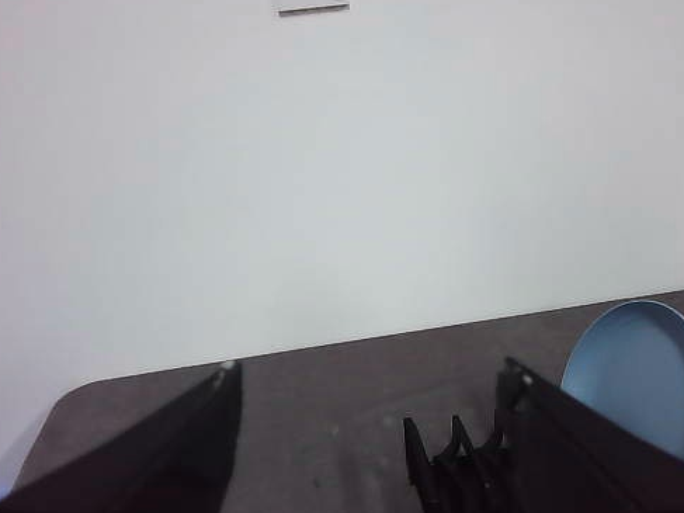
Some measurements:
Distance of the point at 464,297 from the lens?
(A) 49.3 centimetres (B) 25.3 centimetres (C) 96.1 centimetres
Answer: (C)
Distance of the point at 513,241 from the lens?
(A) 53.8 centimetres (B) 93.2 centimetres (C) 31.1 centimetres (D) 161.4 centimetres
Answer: (B)
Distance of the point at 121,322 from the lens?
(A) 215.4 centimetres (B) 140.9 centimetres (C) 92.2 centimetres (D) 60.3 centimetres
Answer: (C)
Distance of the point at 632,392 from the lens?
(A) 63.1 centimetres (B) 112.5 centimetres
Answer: (A)
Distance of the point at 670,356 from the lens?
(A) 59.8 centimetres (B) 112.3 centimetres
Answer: (A)
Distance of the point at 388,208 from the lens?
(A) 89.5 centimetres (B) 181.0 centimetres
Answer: (A)
